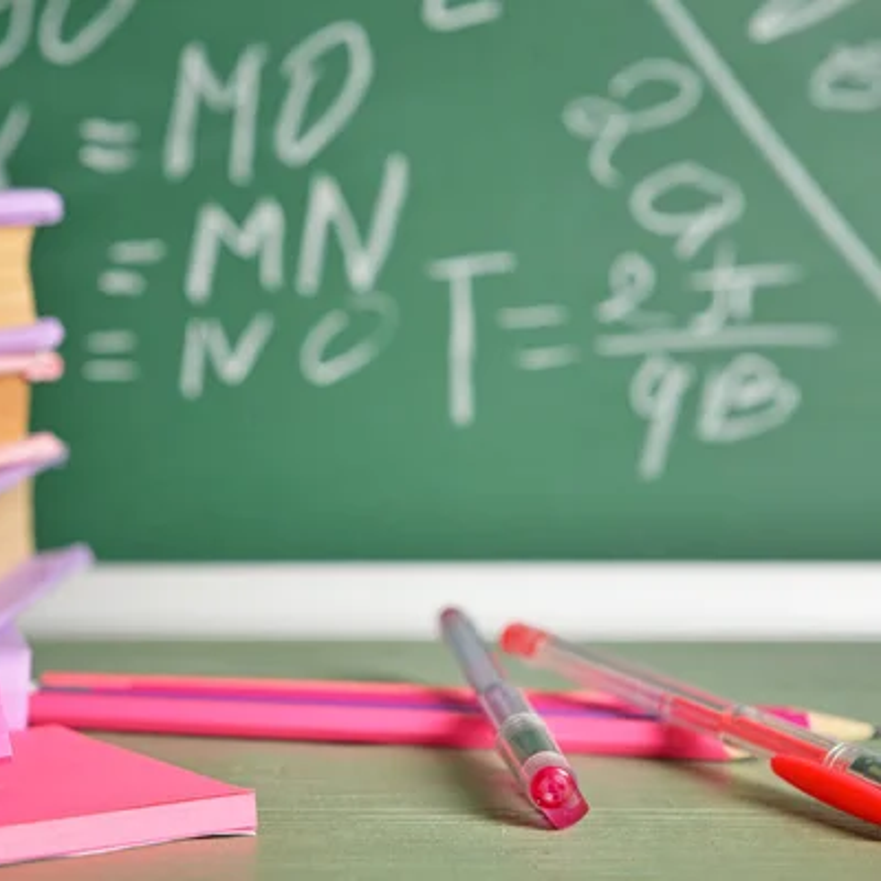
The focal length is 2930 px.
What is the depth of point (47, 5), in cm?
68.4
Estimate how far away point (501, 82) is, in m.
0.683
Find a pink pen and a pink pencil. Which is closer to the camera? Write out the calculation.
Pink pen: pixel (516, 727), depth ≈ 55.7 cm
Pink pencil: pixel (406, 692), depth ≈ 61.6 cm
Depths: 55.7 < 61.6
Closer: pink pen
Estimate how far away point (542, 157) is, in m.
0.684
